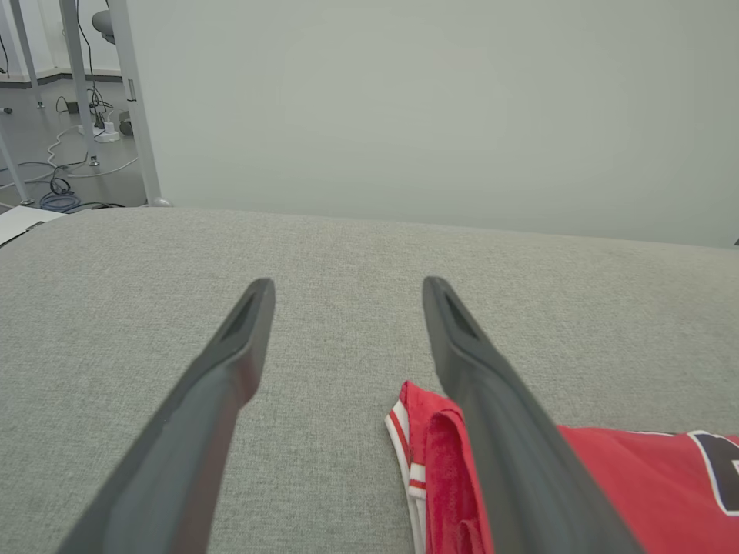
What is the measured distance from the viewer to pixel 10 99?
1873mm

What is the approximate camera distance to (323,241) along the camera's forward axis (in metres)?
0.40

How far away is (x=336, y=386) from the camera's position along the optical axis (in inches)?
9.92

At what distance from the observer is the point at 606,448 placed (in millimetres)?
213

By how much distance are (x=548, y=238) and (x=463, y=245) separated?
0.438ft

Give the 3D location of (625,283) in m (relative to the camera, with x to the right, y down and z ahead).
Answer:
(0.263, 0.006, 0.407)

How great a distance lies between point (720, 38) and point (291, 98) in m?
0.65

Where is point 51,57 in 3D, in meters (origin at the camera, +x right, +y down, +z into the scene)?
(-1.927, -1.342, 1.992)

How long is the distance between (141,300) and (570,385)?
1.101 ft

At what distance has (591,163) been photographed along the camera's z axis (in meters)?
0.67

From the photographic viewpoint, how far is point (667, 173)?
69.1 cm

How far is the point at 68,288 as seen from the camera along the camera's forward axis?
0.30 meters

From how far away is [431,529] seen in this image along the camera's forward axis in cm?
18.2

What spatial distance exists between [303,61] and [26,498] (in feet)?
1.95

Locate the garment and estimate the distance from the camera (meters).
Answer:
(626,485), 0.197 meters

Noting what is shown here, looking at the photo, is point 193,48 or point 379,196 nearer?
point 193,48

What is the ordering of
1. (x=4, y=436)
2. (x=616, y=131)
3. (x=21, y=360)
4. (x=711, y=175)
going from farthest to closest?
(x=711, y=175), (x=616, y=131), (x=21, y=360), (x=4, y=436)

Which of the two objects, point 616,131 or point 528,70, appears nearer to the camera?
point 528,70
